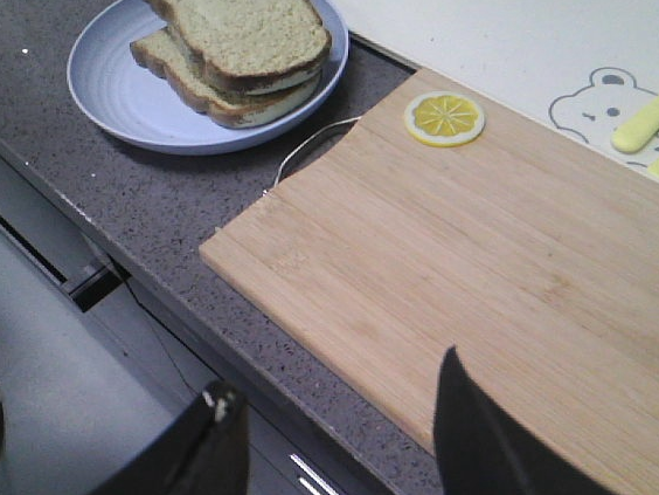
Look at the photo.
Relative to the gripper's fingertips, what are the x, y and z of the bread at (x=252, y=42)? Camera axes x right, y down, z forward; units mm. -> (-57, -194, 314)
Using the camera's axis convention (x right, y down, z forward), give the vector in mm that goes from the gripper's fingertips to the lemon slice. -> (82, -136, 306)
